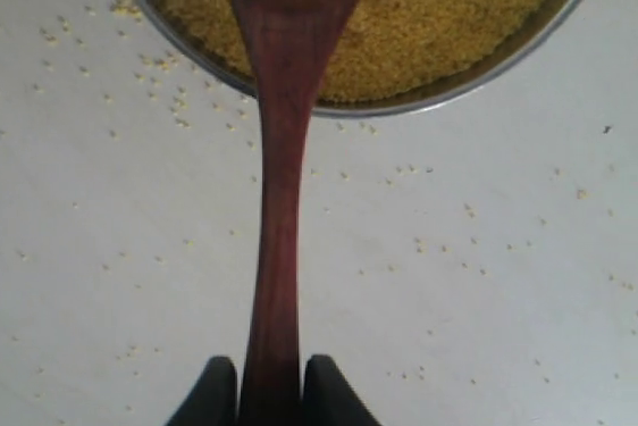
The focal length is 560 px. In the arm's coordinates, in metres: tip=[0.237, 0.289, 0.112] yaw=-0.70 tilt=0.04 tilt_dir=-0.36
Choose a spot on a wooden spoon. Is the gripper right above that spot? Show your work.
Wooden spoon: at (291, 36)
Where the gripper would land: (269, 397)
Offset right in the picture ≈ 0.003 m
Offset up in the picture ≈ 0.072 m
Picture right, in the arm's axes = (cos(yaw), sin(yaw)) = (cos(-0.70), sin(-0.70)) = (0.765, -0.644)
Picture up, in the arm's axes = (-sin(yaw), cos(yaw)) = (0.644, 0.765)
Move = offset right × picture right + offset up × picture up = 0.003 × (0.765, -0.644) + 0.072 × (0.644, 0.765) = (0.049, 0.053) m
Target = tip + move = (0.237, 0.289) + (0.049, 0.053) = (0.286, 0.342) m
Distance to move = √(0.049² + 0.053²) = 0.072 m
Lined up (within 0.02 m)? 0.072 ≥ 0.02, so no
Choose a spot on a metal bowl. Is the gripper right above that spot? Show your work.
Metal bowl: at (551, 16)
Where the gripper would land: (269, 397)
Offset right in the picture ≈ 0.074 m
Offset up in the picture ≈ 0.080 m
Picture right, in the arm's axes = (cos(yaw), sin(yaw)) = (cos(-0.70), sin(-0.70)) = (0.765, -0.644)
Picture up, in the arm's axes = (-sin(yaw), cos(yaw)) = (0.644, 0.765)
Move = offset right × picture right + offset up × picture up = 0.074 × (0.765, -0.644) + 0.080 × (0.644, 0.765) = (0.108, 0.014) m
Target = tip + move = (0.237, 0.289) + (0.108, 0.014) = (0.345, 0.303) m
Distance to move = √(0.108² + 0.014²) = 0.109 m
Lined up (within 0.02 m)? 0.109 ≥ 0.02, so no
